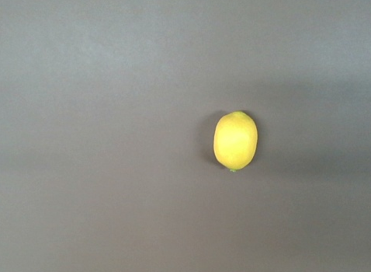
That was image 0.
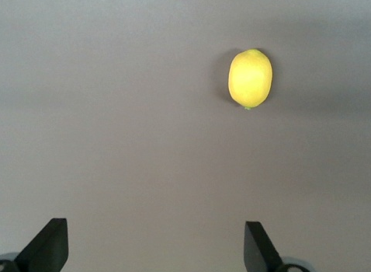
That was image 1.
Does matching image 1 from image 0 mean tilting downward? yes
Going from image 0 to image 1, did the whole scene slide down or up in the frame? up
